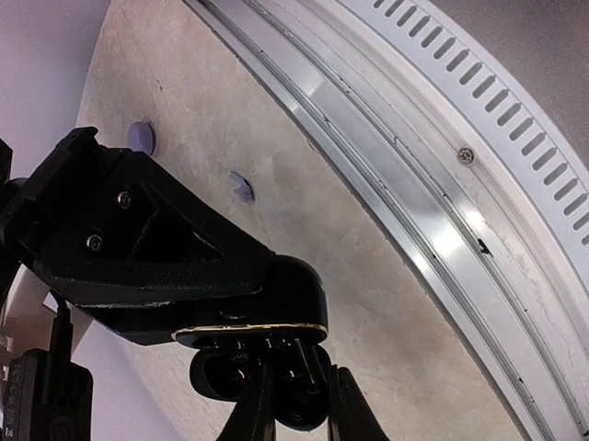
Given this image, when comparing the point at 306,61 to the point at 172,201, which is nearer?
the point at 172,201

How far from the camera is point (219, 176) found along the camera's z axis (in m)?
0.31

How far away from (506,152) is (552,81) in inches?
2.07

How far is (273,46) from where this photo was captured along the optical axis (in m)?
0.23

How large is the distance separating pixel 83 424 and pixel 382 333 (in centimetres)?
21.1

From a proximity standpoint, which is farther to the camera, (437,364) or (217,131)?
(217,131)

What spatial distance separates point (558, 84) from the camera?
0.13 meters

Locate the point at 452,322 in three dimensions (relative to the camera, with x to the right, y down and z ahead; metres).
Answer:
(0.109, 0.070, 0.201)

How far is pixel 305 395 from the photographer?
0.09 metres

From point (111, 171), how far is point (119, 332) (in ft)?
0.23

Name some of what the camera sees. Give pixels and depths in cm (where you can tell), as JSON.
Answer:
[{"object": "metal rail", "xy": [433, 230], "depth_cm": 19.7}, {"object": "slotted white strip", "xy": [496, 101], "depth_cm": 15.3}, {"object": "open black charging case", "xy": [276, 381]}]

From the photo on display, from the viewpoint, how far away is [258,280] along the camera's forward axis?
0.329 feet

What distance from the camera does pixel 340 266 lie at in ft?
0.81

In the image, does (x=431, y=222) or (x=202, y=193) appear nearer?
(x=431, y=222)

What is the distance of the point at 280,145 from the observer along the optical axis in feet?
0.83

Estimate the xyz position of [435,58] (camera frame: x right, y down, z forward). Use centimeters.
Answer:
(8.5, -9.9, 16.7)

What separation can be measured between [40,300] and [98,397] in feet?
2.27

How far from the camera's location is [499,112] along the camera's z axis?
15.4 centimetres
